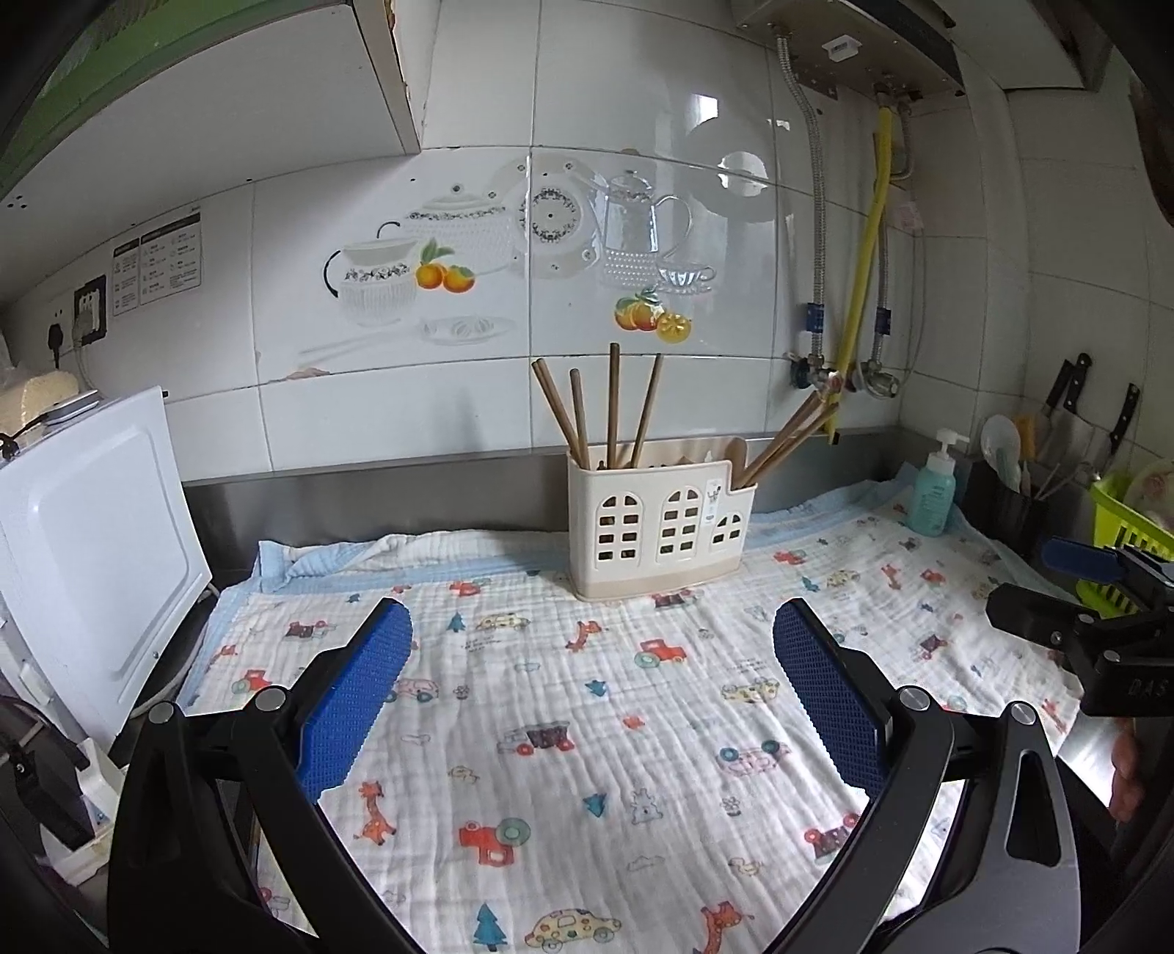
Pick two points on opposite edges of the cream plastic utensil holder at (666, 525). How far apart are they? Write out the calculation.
Actual size ~ 15.6 cm
Edges: (653, 442), (670, 590)
Size in the image = sqrt((670 - 653)**2 + (590 - 442)**2) = 149 px
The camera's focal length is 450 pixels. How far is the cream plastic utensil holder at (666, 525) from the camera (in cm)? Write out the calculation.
Depth = focal length * actual size / size in the image = 450 * 15.6 / 149 = 47.1 cm
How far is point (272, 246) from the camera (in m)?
0.365
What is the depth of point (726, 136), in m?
0.452
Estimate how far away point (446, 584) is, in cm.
45.8
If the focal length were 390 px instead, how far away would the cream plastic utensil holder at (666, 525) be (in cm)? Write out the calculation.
Depth = focal length * actual size / size in the image = 390 * 15.6 / 149 = 40.8 cm
